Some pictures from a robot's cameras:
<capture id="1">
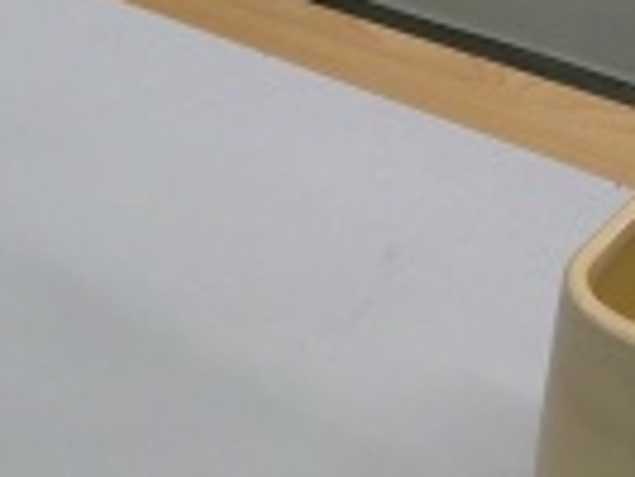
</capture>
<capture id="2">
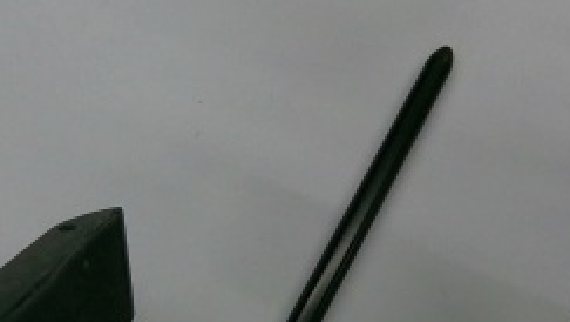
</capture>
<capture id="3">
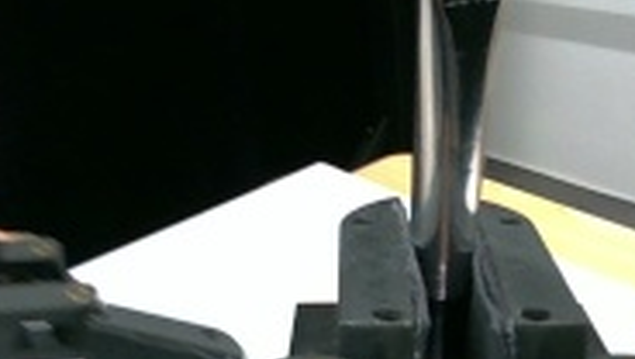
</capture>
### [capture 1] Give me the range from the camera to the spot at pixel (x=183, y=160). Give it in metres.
0.459 metres

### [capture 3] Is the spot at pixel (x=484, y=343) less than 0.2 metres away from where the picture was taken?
yes

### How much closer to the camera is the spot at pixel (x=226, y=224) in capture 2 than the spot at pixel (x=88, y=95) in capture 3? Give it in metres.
1.193 metres

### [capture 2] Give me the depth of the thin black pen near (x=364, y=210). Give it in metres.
0.127 metres

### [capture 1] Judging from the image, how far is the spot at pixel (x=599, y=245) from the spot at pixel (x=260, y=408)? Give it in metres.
0.148 metres

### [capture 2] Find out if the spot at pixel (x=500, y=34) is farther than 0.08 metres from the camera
yes

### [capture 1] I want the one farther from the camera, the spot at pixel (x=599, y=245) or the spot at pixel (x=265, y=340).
the spot at pixel (x=265, y=340)

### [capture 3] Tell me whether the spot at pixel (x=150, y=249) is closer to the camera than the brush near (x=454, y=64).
no

